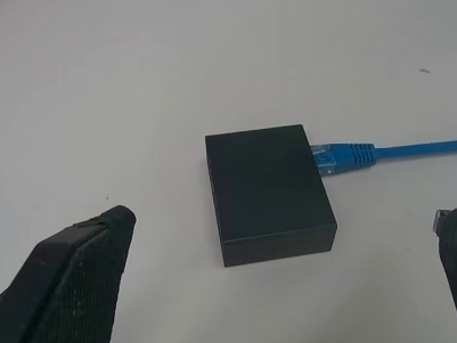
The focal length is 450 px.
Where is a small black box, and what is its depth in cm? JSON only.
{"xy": [275, 213], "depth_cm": 17.0}
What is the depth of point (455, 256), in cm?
9.1
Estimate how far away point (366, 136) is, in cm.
21.6
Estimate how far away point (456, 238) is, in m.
0.090
